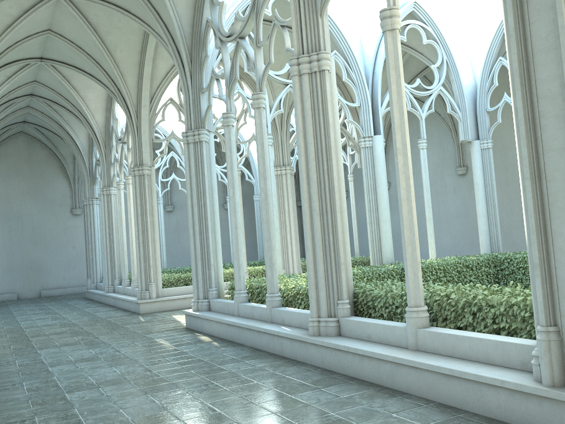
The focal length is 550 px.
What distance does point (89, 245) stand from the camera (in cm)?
2238

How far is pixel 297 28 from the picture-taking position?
751 cm

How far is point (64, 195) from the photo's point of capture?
26470mm

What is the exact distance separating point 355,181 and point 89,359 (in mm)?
20731

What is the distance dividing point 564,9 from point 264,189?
5533mm

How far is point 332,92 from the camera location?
7.54 m

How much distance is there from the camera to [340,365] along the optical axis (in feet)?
21.5

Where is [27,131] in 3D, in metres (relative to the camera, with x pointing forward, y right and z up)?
(25.45, -11.87, 3.74)

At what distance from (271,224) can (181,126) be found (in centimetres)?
1944

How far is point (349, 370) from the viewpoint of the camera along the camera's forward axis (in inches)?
252

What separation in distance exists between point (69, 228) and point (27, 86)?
9432 mm

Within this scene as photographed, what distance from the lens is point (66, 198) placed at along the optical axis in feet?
87.0

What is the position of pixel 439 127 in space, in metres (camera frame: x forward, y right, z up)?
(22.70, 6.42, 3.46)

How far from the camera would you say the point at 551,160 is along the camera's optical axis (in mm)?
4189

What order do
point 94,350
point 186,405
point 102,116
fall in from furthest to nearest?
point 102,116
point 94,350
point 186,405

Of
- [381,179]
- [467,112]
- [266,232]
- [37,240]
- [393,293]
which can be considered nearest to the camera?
[393,293]

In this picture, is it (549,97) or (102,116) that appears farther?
(102,116)

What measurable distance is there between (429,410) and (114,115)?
16188 millimetres

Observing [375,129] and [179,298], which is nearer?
[375,129]

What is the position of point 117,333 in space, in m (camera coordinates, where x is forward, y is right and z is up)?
(11.39, -3.43, -2.52)

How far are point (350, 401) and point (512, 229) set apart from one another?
53.5 ft

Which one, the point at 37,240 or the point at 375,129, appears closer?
the point at 375,129

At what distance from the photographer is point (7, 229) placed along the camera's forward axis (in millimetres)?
25168
